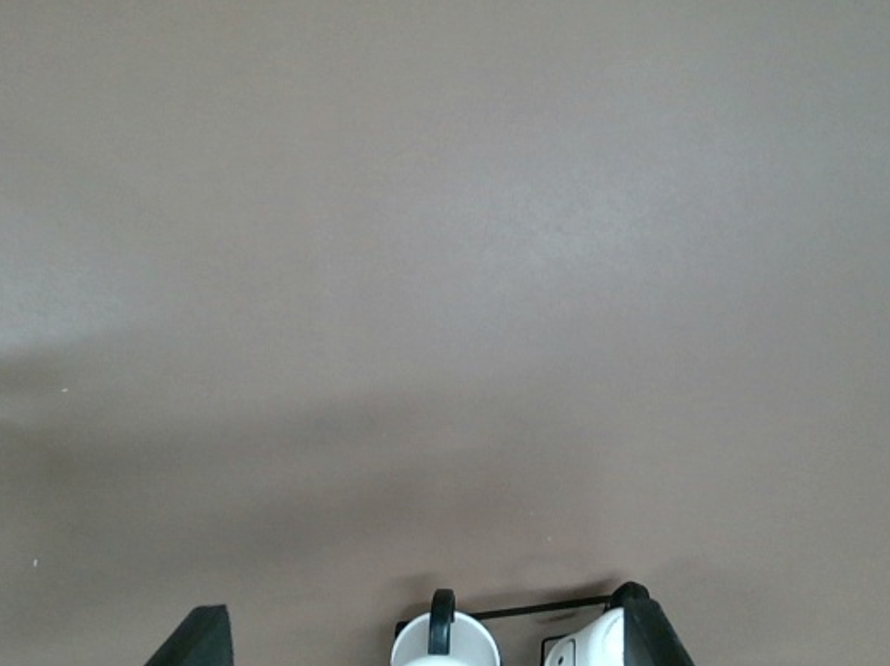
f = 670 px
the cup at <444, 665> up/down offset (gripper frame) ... Down 0.197 meters.
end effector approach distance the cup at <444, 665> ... 0.311 meters.
